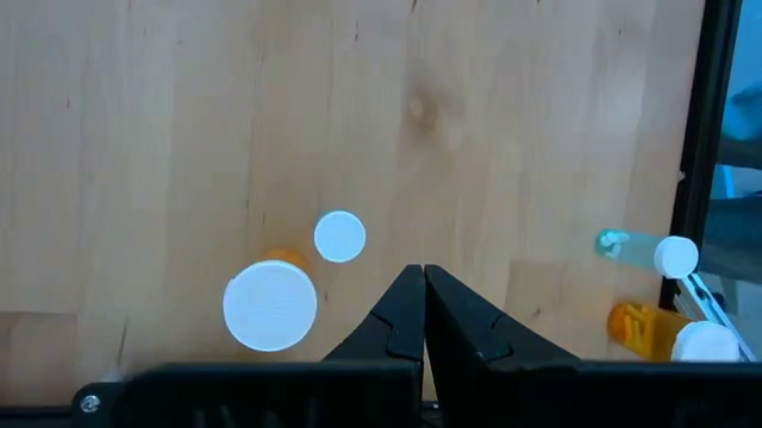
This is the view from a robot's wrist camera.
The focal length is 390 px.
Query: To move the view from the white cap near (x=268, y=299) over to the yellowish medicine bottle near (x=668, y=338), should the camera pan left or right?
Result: right
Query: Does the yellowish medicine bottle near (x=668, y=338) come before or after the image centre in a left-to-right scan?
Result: after
